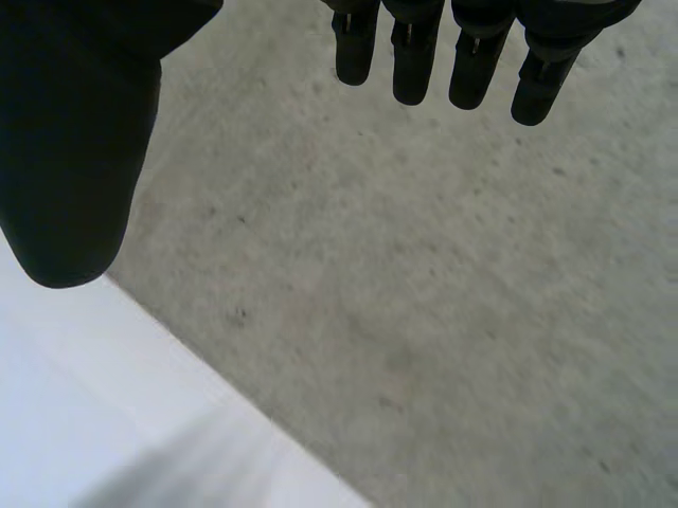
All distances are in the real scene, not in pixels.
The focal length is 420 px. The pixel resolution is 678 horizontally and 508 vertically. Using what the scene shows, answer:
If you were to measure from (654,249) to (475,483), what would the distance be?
0.34m

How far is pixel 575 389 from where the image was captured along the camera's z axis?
475 millimetres

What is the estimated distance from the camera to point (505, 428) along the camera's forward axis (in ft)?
1.58

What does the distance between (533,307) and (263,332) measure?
0.32m

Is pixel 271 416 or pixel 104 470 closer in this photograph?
pixel 104 470

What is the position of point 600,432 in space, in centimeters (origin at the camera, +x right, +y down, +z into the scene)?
(30.3, 20.8, 47.2)

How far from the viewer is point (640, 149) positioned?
0.47m

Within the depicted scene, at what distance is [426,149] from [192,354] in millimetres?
378

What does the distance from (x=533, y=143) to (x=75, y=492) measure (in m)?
0.53

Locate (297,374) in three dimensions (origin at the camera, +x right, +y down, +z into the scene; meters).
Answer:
(-0.046, 0.151, 0.509)

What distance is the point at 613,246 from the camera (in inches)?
18.59

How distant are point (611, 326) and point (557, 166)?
0.632 feet

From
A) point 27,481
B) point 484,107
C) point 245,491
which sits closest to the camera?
point 27,481

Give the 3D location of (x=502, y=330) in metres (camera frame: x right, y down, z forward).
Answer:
(0.195, 0.093, 0.484)

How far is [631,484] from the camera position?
0.47m

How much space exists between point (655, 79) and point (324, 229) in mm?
413

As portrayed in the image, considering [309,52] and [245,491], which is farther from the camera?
[309,52]

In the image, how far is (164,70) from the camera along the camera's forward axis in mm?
544

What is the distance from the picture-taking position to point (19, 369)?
12.73 inches

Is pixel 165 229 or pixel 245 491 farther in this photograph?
pixel 165 229

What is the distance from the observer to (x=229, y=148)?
527mm

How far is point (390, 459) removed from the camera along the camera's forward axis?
49.5 cm

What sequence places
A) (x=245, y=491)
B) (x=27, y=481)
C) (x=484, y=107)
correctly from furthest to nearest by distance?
(x=484, y=107)
(x=245, y=491)
(x=27, y=481)
